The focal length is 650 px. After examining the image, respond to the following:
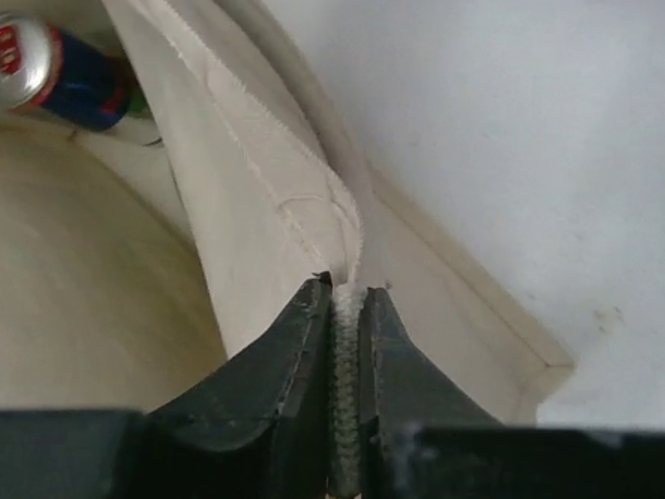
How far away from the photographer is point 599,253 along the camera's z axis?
355mm

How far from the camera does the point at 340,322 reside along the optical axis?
133 mm

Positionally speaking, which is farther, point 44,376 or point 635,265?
point 635,265

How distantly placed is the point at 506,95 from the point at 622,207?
0.09 m

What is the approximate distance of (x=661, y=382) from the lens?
34.0cm

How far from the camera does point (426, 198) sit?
391mm

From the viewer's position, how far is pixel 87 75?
34.3 cm

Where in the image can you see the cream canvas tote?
[250,158]

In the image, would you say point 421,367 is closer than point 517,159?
Yes

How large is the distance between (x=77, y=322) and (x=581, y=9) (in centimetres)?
31.8

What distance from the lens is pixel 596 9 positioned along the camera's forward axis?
14.35 inches

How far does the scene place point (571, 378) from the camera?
35.6 centimetres

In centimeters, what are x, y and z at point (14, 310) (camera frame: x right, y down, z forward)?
(-11.5, 2.2, 24.3)

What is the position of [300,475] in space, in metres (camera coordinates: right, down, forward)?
(-0.004, 0.026, 0.077)

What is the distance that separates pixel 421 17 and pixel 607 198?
160 millimetres

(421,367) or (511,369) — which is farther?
(511,369)

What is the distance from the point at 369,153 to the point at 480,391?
0.16m

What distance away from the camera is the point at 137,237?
0.35 m
